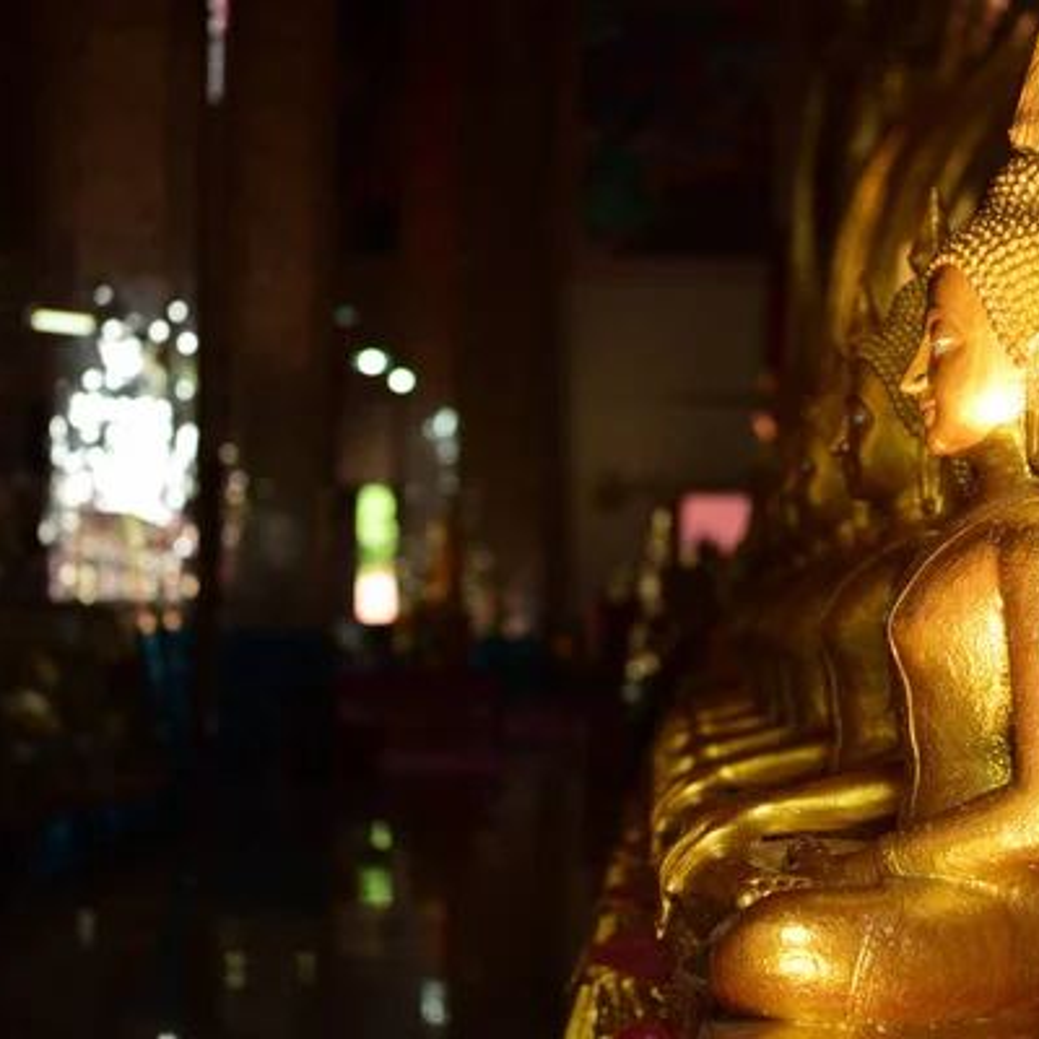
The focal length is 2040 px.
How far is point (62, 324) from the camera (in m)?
8.336
